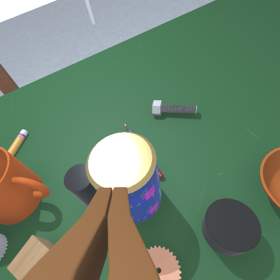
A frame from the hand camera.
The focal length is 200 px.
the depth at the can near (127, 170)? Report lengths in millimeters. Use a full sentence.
The can near (127, 170) sits 189 millimeters from the camera.
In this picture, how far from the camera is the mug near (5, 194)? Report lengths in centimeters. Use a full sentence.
The z-distance from the camera to the mug near (5, 194) is 24.2 centimeters.
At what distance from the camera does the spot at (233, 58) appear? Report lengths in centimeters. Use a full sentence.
From the lens, the spot at (233, 58) is about 44.0 centimeters away.
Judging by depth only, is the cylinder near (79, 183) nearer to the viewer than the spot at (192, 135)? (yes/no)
Yes
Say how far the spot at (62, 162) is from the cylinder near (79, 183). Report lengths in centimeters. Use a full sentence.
Measured in 3D, the distance from the spot at (62, 162) to the cylinder near (79, 183) is 13.6 centimeters.
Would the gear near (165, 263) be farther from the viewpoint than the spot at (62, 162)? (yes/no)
No
